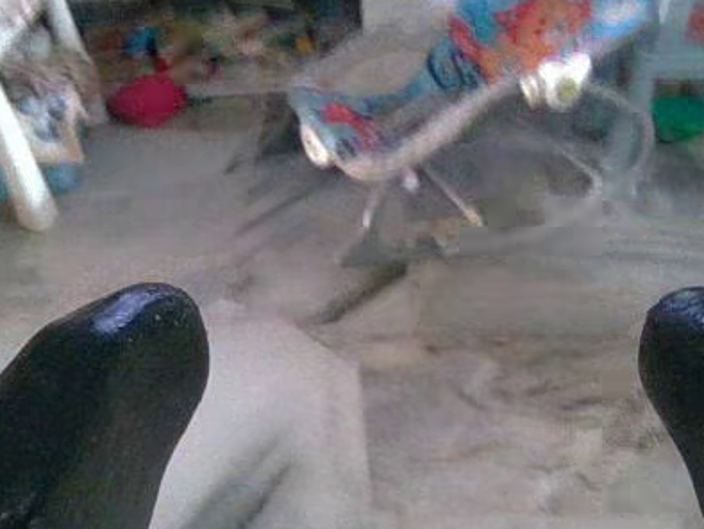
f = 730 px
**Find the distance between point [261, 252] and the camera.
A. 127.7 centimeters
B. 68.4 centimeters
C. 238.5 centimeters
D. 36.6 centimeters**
A.

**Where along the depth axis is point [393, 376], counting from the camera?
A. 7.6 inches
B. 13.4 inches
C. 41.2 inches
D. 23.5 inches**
C.

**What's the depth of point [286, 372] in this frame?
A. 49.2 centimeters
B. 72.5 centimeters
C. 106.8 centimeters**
C.

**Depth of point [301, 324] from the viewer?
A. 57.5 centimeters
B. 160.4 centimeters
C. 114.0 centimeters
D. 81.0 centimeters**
C.

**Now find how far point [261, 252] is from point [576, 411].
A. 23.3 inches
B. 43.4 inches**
A.

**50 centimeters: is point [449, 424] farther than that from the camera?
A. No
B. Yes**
B.

